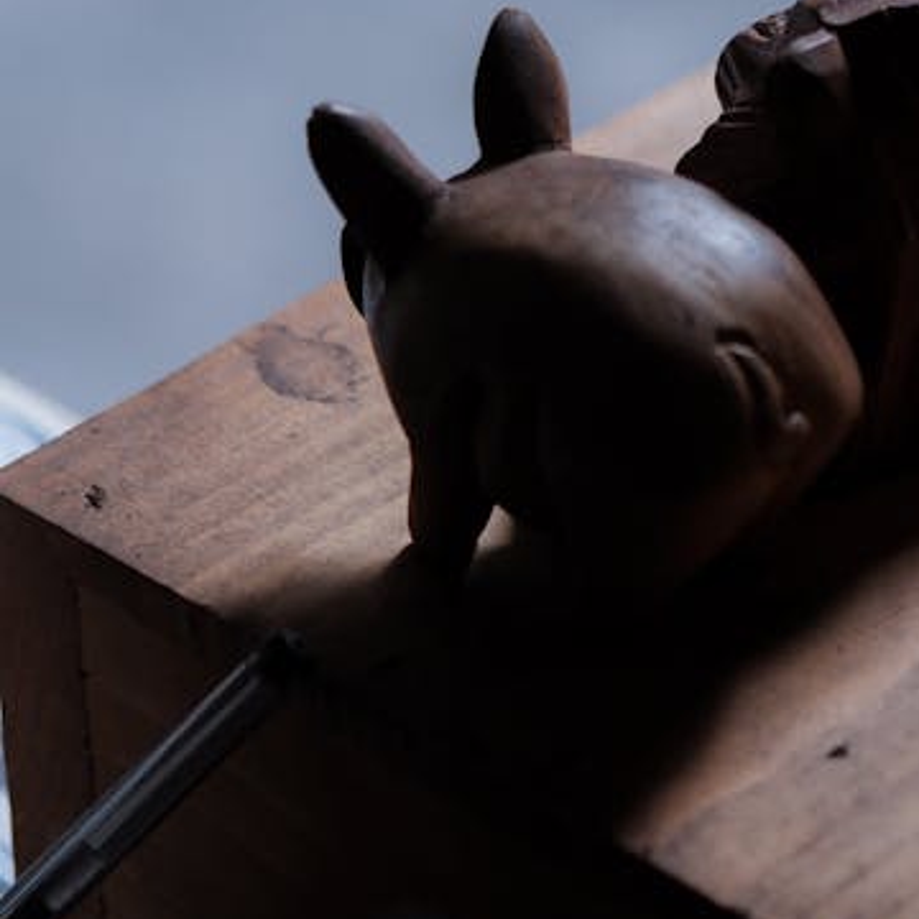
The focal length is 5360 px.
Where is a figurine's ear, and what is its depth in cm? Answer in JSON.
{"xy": [373, 179], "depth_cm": 110.0}
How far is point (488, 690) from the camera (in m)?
1.102
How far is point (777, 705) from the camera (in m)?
1.100
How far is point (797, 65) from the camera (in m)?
1.115
